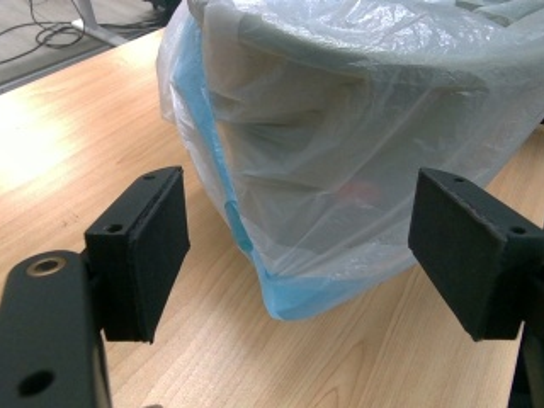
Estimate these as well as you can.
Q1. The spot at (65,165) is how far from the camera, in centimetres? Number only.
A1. 37.7

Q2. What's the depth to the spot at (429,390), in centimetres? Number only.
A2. 24.8

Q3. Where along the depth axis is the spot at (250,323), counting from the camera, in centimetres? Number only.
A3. 27.4

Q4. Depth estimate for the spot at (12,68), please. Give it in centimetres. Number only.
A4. 167.2

